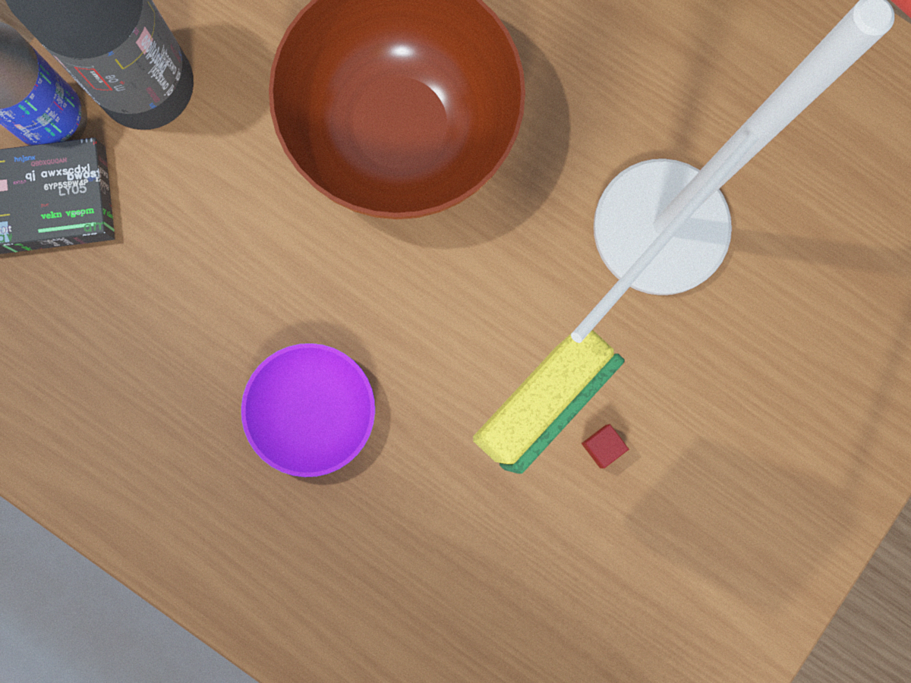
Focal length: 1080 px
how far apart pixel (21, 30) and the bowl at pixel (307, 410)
130.1 cm.
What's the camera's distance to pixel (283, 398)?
81.2 cm.
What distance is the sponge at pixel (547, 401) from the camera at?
50.4 cm.
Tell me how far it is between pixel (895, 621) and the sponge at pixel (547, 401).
146.1 cm.
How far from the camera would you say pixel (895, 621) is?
173.5 cm.
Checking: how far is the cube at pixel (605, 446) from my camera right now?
79.4 cm.
